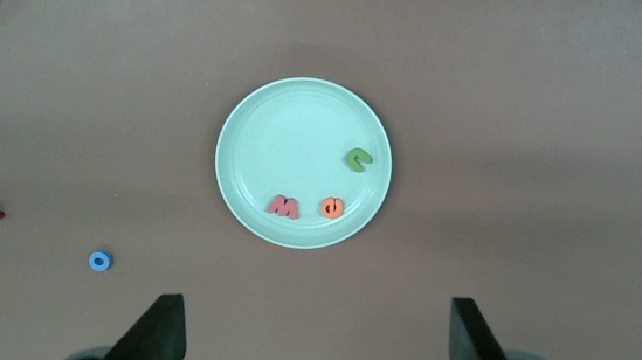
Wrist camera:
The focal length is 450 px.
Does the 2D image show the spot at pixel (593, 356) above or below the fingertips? Below.
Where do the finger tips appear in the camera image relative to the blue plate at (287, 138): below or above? Below.
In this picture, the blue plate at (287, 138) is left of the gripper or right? Left.
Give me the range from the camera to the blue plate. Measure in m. ~0.523 m.
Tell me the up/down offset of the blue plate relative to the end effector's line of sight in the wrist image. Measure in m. Up by 0.023 m.
